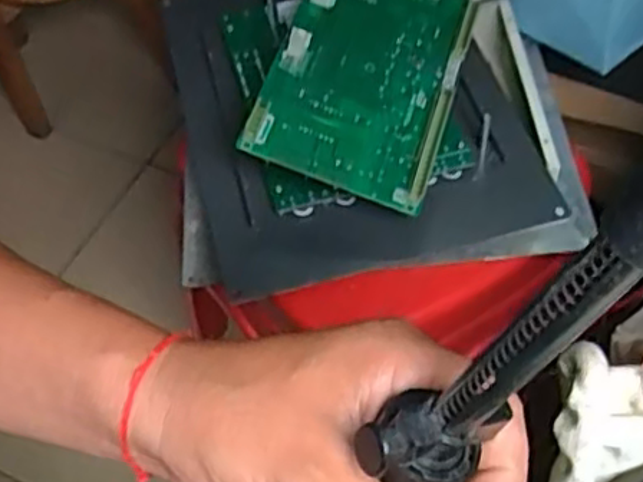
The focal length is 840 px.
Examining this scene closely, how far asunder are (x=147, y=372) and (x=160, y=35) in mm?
1132

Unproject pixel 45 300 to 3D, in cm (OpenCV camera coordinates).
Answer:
(-10.0, 2.2, 30.4)

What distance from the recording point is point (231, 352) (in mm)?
280

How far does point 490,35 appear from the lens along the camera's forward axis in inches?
26.63

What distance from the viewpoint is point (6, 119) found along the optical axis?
135.4cm

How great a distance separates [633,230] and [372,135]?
36.6cm

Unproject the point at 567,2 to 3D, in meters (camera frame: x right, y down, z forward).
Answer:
(0.195, -0.189, 0.665)

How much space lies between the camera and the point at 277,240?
1.826 ft

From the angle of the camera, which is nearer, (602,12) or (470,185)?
(470,185)

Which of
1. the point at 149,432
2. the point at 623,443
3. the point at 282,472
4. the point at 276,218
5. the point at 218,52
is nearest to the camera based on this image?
the point at 282,472

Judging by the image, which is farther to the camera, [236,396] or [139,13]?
[139,13]

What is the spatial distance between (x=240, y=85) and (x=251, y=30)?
0.188ft

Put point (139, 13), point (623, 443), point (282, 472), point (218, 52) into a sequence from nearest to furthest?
point (282, 472) → point (623, 443) → point (218, 52) → point (139, 13)

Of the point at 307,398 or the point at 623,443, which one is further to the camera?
the point at 623,443

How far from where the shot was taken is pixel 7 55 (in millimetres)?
1200

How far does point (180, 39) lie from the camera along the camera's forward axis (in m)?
0.667

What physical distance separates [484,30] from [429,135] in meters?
0.167

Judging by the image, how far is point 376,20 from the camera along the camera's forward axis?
586 millimetres

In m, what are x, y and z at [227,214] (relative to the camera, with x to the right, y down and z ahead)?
(-0.064, -0.018, 0.568)

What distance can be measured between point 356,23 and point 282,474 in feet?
1.314

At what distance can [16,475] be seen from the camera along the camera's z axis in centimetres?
100.2

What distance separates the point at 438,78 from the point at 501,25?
0.145 metres

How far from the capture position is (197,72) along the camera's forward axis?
2.140 feet
